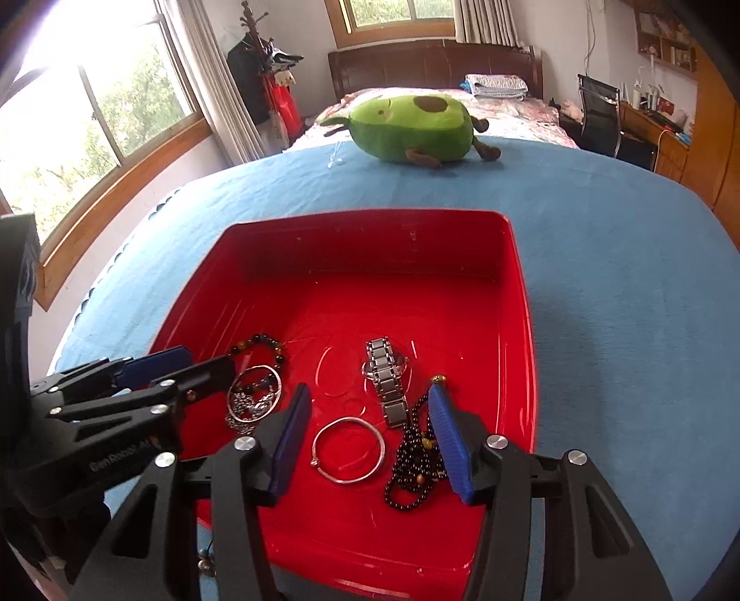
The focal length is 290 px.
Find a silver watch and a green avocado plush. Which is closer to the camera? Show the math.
Silver watch: at (384, 368), depth ≈ 18.1 cm
Green avocado plush: at (425, 130), depth ≈ 31.3 cm
Comparison: 18.1 < 31.3
Answer: silver watch
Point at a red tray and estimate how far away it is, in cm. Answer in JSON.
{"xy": [433, 280], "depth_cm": 23.9}
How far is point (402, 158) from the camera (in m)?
0.36
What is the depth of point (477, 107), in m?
1.44
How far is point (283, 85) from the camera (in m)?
1.58
